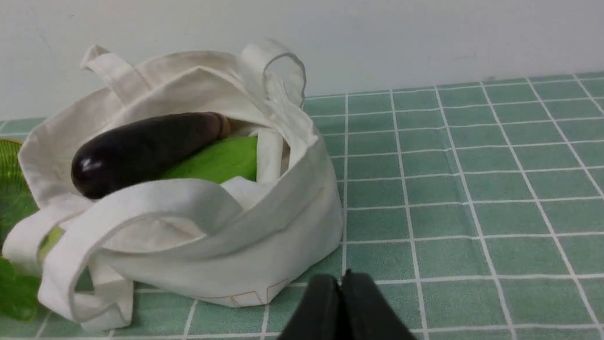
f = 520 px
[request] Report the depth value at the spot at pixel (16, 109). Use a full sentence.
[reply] The camera sees the spot at pixel (16, 109) at a depth of 0.648 m.
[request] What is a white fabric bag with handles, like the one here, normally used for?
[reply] It is normally used for carrying things such as groceries.
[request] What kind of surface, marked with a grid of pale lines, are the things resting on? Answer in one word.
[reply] Tiles
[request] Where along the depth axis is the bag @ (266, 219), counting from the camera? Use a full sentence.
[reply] The camera sees the bag @ (266, 219) at a depth of 0.300 m.
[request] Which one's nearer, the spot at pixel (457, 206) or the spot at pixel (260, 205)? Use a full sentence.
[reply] Of the spot at pixel (457, 206) and the spot at pixel (260, 205), the one in front from the camera's view is the spot at pixel (260, 205).
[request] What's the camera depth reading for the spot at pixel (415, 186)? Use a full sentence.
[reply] The scene depth at the spot at pixel (415, 186) is 0.442 m.
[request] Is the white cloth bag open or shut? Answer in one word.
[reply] Open
